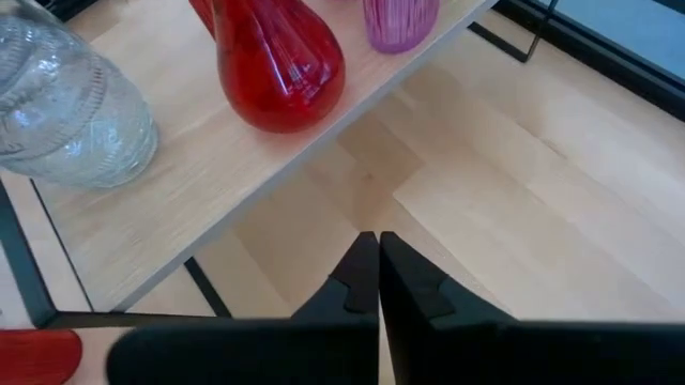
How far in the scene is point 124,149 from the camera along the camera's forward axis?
0.638 ft

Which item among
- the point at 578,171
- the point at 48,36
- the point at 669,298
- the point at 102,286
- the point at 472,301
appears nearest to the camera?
the point at 472,301

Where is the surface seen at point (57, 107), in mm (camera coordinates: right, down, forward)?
(-130, -38, 158)

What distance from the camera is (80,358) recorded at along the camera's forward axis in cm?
33.1

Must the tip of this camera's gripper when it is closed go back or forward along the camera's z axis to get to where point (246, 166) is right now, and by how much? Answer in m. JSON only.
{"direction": "forward", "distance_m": 0.097}

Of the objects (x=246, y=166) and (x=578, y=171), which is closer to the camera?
(x=246, y=166)

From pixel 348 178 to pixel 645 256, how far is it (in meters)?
0.262

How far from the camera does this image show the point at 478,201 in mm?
321

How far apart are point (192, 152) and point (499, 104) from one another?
0.297m

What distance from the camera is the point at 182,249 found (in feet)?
0.632

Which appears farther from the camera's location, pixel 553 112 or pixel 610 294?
pixel 553 112

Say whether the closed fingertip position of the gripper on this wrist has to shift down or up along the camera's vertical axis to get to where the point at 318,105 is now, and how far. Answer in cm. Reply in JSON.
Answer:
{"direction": "up", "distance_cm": 6.5}

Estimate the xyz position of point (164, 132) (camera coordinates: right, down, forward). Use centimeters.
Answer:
(-11.5, -3.8, 22.5)

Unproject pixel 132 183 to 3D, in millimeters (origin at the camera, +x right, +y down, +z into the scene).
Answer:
(-130, -4, 215)

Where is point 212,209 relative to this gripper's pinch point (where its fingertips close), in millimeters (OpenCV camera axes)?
(-84, -8, 90)

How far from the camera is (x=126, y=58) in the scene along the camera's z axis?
10.10 inches

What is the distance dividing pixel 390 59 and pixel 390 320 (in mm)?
173

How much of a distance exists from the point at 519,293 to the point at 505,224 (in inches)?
2.37

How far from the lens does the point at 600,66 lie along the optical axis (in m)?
0.343

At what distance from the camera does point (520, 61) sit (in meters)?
0.367

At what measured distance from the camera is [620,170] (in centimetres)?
31.0

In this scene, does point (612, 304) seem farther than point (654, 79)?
No

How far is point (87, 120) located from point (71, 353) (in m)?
0.274

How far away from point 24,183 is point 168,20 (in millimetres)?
151

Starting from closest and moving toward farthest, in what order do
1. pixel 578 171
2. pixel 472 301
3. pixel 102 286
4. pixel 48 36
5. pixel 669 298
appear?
1. pixel 472 301
2. pixel 48 36
3. pixel 102 286
4. pixel 669 298
5. pixel 578 171

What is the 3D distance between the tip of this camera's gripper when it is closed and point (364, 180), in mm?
242

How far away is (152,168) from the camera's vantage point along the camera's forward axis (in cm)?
21.6
